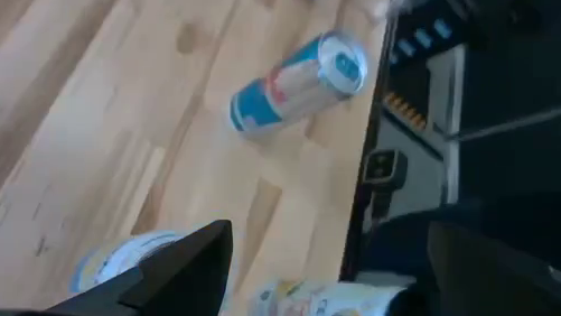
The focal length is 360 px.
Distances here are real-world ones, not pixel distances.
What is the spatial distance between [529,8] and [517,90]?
1665 mm

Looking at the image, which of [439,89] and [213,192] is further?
[439,89]

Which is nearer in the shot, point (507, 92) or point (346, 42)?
point (346, 42)

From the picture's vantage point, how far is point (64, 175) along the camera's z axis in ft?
0.89

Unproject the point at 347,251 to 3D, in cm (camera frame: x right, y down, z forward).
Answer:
(8.0, 11.1, 42.1)

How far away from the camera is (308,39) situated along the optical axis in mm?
454

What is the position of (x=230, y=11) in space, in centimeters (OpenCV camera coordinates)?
(-5.2, -15.4, 39.3)

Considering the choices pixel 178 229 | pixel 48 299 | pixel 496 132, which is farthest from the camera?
pixel 496 132

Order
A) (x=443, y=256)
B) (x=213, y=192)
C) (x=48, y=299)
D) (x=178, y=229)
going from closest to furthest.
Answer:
(x=443, y=256) → (x=48, y=299) → (x=178, y=229) → (x=213, y=192)

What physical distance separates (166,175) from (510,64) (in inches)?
95.71

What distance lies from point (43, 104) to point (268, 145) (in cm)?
19.6

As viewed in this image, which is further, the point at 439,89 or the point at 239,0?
the point at 439,89

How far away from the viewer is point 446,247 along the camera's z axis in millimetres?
93

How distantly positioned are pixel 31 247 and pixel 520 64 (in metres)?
2.52

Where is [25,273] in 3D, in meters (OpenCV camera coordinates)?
(-0.169, 0.077, 0.246)

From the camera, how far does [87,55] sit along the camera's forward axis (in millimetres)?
300

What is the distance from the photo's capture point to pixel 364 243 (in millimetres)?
440

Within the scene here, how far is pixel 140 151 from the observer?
308 millimetres

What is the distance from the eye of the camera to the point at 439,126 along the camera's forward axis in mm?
2218

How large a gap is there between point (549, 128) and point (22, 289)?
2.31m

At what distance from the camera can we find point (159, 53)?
33.6 centimetres

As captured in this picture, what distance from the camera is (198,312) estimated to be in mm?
80

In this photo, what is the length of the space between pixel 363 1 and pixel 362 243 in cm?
35.4
